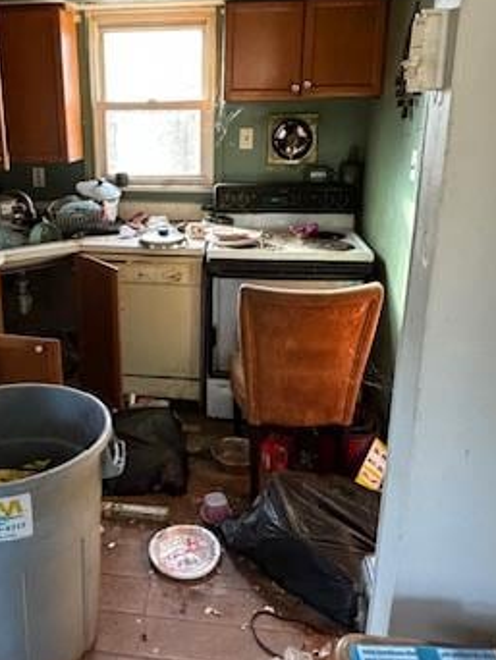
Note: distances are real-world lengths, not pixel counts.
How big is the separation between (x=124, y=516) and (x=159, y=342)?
968 mm

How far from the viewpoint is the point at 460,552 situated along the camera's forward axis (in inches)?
42.2

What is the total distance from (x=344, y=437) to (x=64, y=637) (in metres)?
1.28

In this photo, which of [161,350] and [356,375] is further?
[161,350]

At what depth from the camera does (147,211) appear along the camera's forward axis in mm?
3366

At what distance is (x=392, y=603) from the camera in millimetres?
1122

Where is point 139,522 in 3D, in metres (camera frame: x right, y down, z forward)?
(-0.42, 0.73, 2.22)

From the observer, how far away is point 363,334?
83.2 inches

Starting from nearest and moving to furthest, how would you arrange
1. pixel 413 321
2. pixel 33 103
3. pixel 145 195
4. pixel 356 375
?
1. pixel 413 321
2. pixel 356 375
3. pixel 33 103
4. pixel 145 195

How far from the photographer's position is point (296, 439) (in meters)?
2.39

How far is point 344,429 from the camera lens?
7.87ft

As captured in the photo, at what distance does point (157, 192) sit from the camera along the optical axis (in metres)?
3.34

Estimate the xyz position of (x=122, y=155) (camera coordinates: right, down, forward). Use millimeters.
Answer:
(-764, -1061, 3325)

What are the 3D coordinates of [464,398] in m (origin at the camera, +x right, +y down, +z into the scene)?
(0.33, 0.10, 0.97)

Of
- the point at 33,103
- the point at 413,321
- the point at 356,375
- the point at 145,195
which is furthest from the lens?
the point at 145,195

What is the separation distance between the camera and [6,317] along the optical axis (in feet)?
10.6

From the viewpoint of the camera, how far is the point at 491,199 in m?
0.85

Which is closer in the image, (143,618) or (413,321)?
(413,321)

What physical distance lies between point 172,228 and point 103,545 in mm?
1701

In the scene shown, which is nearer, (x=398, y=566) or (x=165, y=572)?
(x=398, y=566)

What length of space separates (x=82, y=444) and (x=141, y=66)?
2.38 meters

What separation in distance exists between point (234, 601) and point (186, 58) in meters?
2.73

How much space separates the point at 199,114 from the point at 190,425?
69.0 inches
